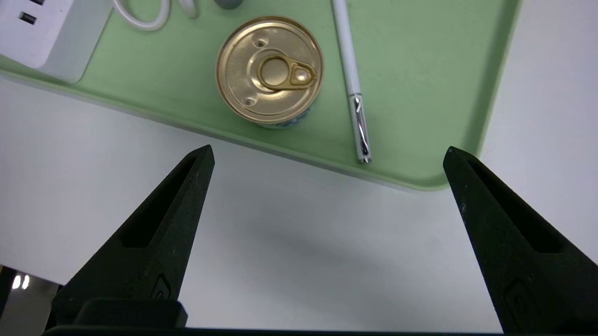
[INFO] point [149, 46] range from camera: 227 mm.
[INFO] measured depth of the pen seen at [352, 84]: 208 mm.
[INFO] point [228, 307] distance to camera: 220 mm.
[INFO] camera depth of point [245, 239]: 220 mm.
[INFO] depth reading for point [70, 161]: 232 mm.
